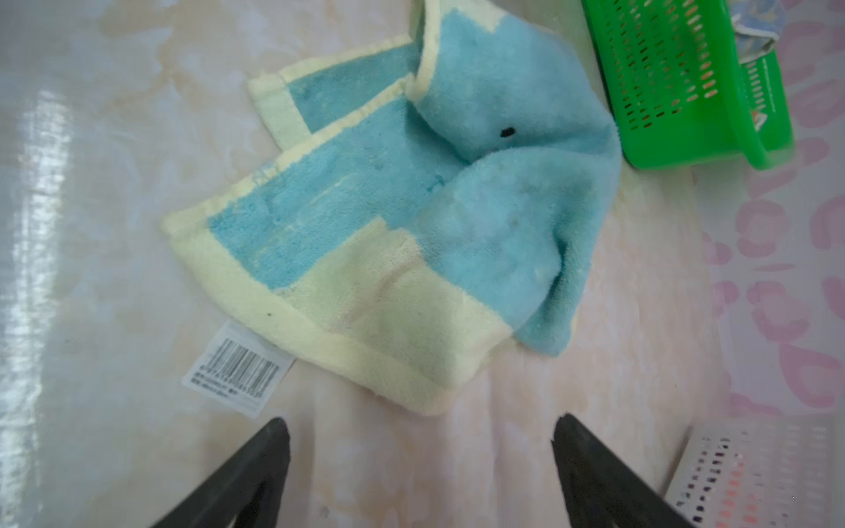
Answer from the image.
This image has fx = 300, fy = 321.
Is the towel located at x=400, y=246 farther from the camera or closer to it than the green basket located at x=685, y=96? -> Closer
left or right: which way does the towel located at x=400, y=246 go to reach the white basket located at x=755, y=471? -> Right
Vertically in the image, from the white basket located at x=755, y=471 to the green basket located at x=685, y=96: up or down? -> Up
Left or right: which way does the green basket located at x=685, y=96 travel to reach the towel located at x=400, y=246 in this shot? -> Left
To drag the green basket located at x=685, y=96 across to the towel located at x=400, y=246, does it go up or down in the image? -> Down
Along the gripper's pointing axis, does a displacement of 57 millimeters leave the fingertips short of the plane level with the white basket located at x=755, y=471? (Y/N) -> Y
